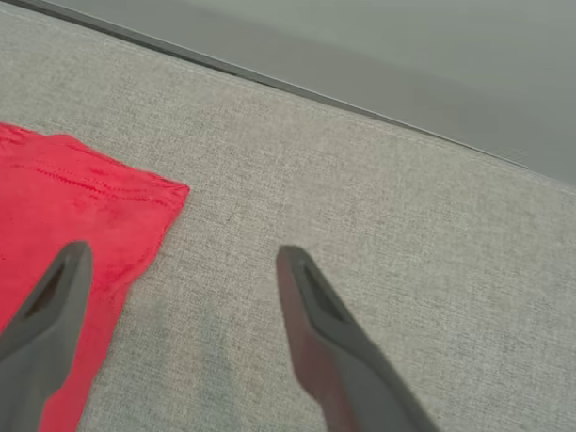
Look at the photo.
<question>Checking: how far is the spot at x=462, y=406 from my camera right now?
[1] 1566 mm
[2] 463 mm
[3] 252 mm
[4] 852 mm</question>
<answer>3</answer>
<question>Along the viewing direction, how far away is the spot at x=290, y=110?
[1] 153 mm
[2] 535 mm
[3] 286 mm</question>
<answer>3</answer>
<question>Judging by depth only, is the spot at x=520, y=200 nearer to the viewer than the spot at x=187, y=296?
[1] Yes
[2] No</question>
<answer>2</answer>
